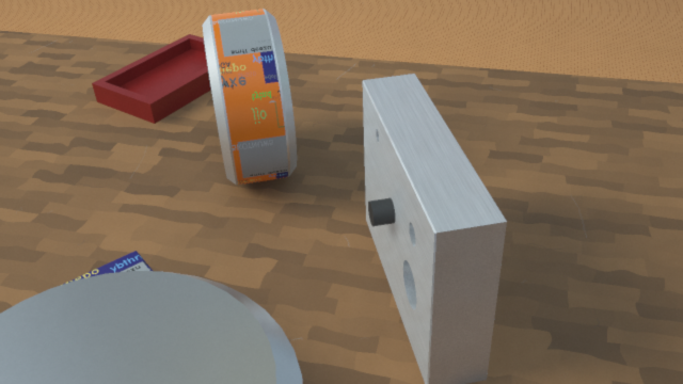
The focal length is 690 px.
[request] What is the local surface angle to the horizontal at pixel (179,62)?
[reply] 1°.
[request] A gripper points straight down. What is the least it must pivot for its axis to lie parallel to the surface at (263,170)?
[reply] 28°.
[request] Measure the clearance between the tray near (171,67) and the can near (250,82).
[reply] 4.9 centimetres.
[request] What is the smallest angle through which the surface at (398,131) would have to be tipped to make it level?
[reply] 0°.
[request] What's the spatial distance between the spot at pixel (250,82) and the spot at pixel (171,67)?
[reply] 17.9 centimetres.
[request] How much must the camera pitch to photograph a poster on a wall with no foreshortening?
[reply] 36°.
